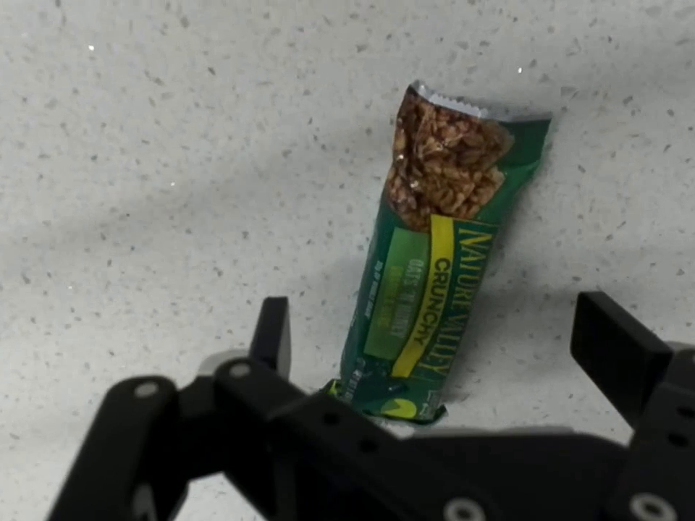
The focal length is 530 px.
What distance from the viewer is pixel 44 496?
10.69 inches

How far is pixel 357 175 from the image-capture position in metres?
0.194

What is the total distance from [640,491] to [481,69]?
0.141m

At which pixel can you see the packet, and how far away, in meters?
(424,290), 0.188 meters

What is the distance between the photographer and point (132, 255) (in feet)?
0.686

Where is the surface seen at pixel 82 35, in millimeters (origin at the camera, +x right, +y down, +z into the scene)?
(-88, -75, 173)

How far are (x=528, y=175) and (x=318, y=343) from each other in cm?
10.8

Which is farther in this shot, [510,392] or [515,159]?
[510,392]

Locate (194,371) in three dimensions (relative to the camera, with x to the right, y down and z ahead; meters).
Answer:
(-0.068, 0.050, 0.235)

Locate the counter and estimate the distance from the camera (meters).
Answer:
(81, 216), 0.202 meters

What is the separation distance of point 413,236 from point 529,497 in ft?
0.352

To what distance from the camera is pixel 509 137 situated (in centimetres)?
17.1

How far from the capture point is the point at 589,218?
20.0 cm

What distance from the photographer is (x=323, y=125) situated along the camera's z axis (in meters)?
0.186

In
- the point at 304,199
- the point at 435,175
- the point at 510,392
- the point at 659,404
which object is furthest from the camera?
the point at 510,392

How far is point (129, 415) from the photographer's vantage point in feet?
0.320

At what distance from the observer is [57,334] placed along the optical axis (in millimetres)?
227

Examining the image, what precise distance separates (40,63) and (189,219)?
7.2cm

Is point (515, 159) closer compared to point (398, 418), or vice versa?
point (515, 159)
